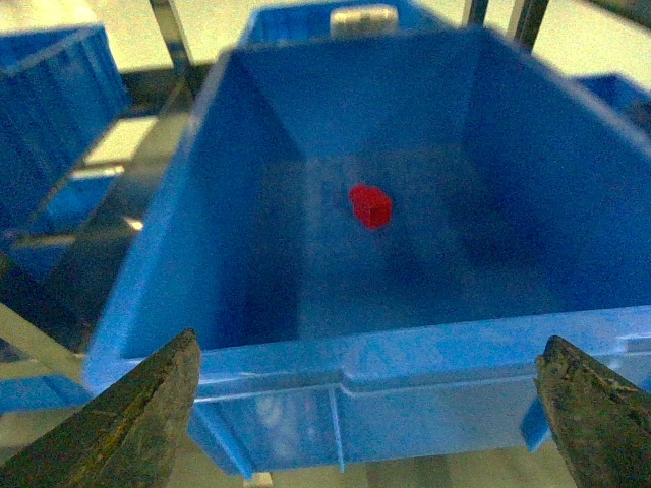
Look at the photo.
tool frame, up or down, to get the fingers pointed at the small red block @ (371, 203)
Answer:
Down.
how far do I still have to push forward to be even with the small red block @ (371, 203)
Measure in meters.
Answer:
About 0.38 m.
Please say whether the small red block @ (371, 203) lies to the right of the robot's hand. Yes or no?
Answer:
Yes.
